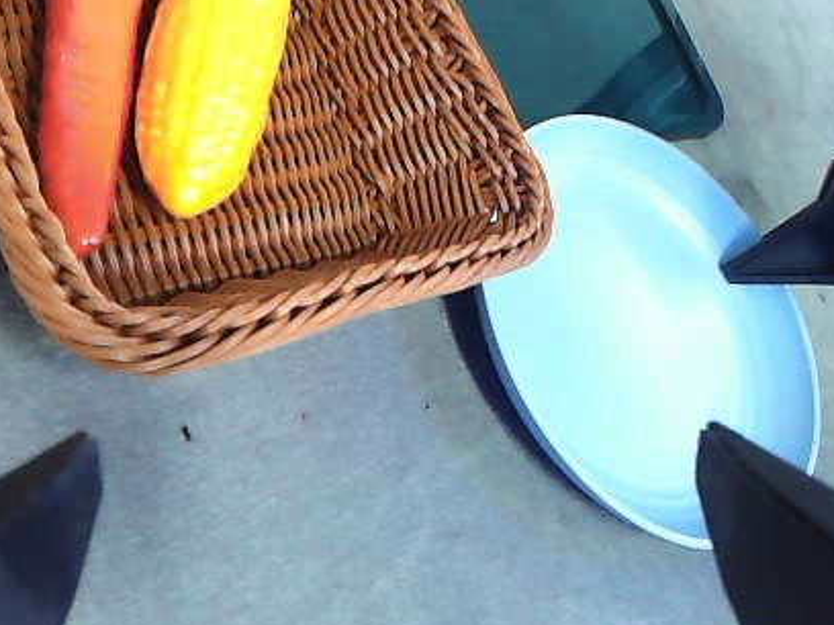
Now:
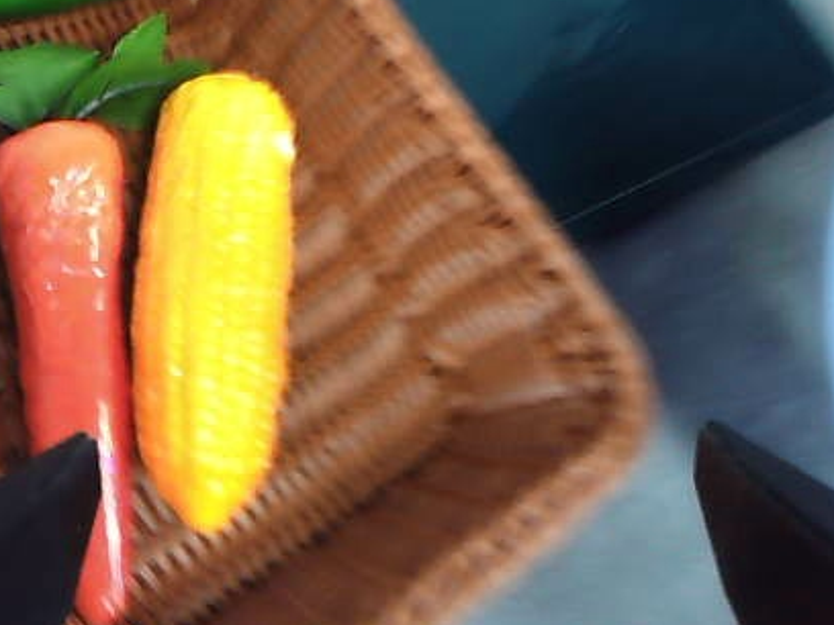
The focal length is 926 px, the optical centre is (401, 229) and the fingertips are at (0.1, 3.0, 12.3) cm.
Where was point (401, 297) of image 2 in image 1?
[359, 128]
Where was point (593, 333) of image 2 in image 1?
[522, 160]
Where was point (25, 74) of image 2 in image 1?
out of view
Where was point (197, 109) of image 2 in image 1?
out of view
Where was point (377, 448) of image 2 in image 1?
[317, 232]
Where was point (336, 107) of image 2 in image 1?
out of view
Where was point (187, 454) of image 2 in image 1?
[183, 135]
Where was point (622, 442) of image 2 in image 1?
[532, 233]
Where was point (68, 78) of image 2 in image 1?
out of view
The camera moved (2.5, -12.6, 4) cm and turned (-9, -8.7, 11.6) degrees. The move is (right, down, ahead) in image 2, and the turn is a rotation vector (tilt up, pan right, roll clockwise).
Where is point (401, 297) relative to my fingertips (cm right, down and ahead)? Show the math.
Match in image 1: (359, 128)
Lens distortion: small
Without the rotation = (359, 128) rotated by (9, 8.7, -11.6) degrees = (465, -26)
Disparity in y = -26 - 297 = -323 px
Pixels from centre = -26 - 229 = -255 px
Depth = (focal length × move down - pixels from centre × move ahead) / disparity = (926 × (-12.6) - (-255) × 4) / (-323) = (-11667.6 - (-1020)) / (-323) = -10647.6 / (-323) = 33.0 cm
Right of the camera = (x - centre x) × depth / focal length = (401 - 401) × 33.0 / 926 = 0.0 cm
Down from the camera = (y - centre y) × depth / focal length = (297 - 229) × 33.0 / 926 = 2.4 cm
From the fingertips = (right, down, depth) - fingertips = (0.0, 2.4, 33.0) - (0.1, 3.0, 12.3) = (-0.1, -0.6, 20.7) cm
Would closing now pinch that exact spot? no
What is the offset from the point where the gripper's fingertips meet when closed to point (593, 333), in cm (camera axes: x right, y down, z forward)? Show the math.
Match in image 1: (522, 160)
Lens distortion: small
Without the rotation = (522, 160) rotated by (9, 8.7, -11.6) degrees = (641, -32)
Disparity in y = -32 - 333 = -365 px
Pixels from centre = -32 - 229 = -261 px
Depth = (focal length × move down - pixels from centre × move ahead) / disparity = (926 × (-12.6) - (-261) × 4) / (-365) = (-11667.6 - (-1044)) / (-365) = -10623.6 / (-365) = 29.1 cm
Right of the camera = (x - centre x) × depth / focal length = (593 - 401) × 29.1 / 926 = 6.0 cm
Down from the camera = (y - centre y) × depth / focal length = (333 - 229) × 29.1 / 926 = 3.3 cm
From the fingertips = (right, down, depth) - fingertips = (6.0, 3.3, 29.1) - (0.1, 3.0, 12.3) = (5.9, 0.3, 16.8) cm
Would closing now pinch that exact spot? no
